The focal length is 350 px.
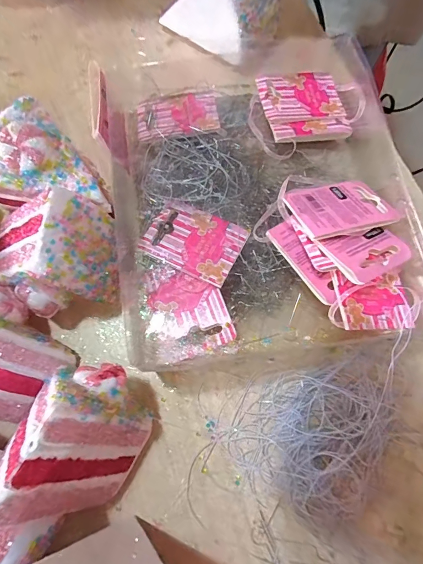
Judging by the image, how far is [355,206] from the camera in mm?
212

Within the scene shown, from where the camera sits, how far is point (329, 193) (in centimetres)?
22.3

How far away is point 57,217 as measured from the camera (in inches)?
7.13

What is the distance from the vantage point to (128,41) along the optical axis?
0.961 ft

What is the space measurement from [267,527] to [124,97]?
30.7cm

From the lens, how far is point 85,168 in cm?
20.2

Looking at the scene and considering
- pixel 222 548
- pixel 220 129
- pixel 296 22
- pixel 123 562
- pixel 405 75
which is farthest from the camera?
pixel 405 75

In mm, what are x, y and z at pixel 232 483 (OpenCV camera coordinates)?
(12, 116, 199)

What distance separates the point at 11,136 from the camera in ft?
0.625

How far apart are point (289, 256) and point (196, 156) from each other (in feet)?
0.318

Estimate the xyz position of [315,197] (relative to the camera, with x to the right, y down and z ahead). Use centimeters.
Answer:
(6.6, -5.4, 22.0)

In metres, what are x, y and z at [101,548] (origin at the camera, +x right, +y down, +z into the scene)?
(-0.048, 0.116, 0.151)

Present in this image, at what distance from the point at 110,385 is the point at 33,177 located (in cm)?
12.7

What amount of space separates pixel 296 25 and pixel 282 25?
1.2cm

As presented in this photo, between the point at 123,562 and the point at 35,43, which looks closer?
the point at 123,562

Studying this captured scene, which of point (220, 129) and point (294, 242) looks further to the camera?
point (220, 129)

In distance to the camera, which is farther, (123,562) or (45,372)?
(45,372)

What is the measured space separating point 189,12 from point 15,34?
153 millimetres

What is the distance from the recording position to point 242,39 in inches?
10.00

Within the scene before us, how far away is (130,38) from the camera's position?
0.293 metres

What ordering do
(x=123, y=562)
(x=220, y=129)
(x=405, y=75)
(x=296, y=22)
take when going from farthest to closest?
(x=405, y=75)
(x=296, y=22)
(x=220, y=129)
(x=123, y=562)

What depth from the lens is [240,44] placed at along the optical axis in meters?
0.257

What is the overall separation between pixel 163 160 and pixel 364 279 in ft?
0.507
